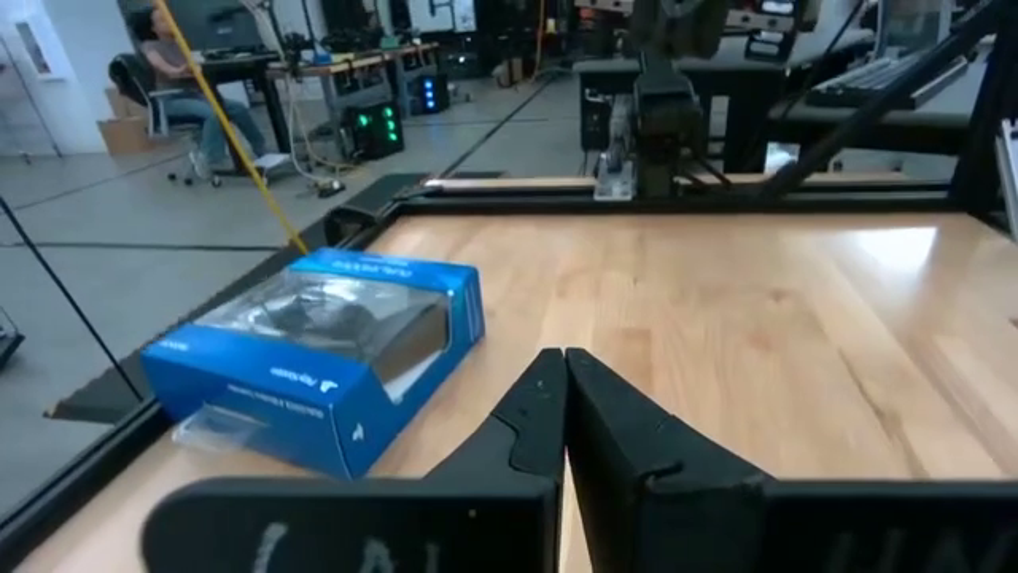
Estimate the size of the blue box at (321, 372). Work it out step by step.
Real size ≈ 21.1 cm
Opposite edges: (221, 430), (478, 284)
Size in pixels = sqrt((478 - 221)^2 + (430 - 284)^2) = 296 px
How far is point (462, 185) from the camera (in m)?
0.847
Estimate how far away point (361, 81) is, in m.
5.315
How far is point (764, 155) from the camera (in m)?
0.957
